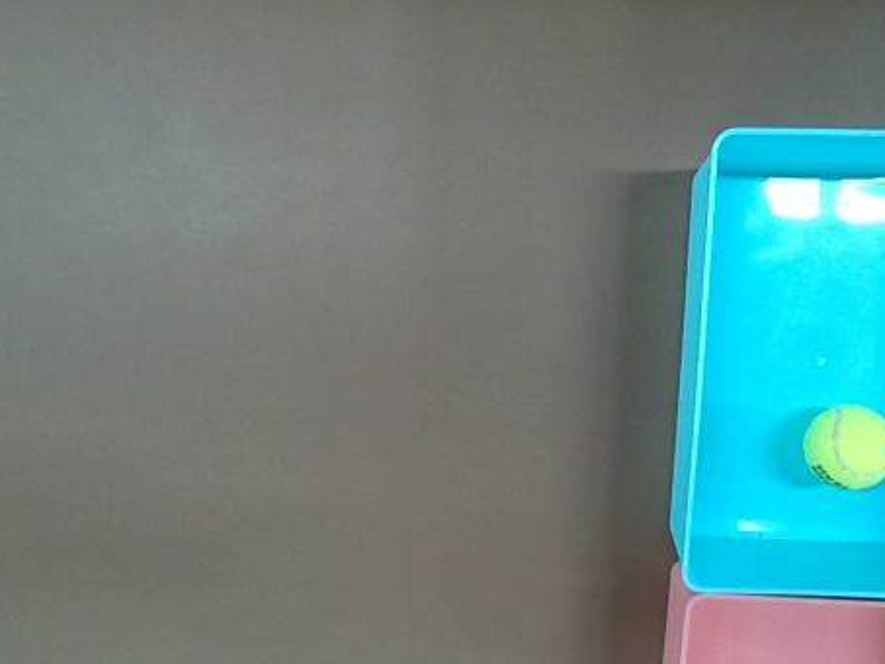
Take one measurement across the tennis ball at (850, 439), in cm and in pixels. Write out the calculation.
Real size ≈ 6.5 cm
Edges: (850, 405), (850, 489)
Apparent size = 489 − 405 = 84 px
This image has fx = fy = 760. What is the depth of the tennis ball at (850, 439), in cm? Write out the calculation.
Distance = focal length × real size / apparent size = 760 × 6.5 / 84 = 58.8 cm
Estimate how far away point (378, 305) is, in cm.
63.5
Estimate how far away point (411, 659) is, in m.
0.685
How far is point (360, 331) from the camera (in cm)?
63.9
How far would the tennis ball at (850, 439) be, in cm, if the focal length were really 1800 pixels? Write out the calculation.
Distance = focal length × real size / apparent size = 1800 × 6.5 / 84 = 139.3 cm
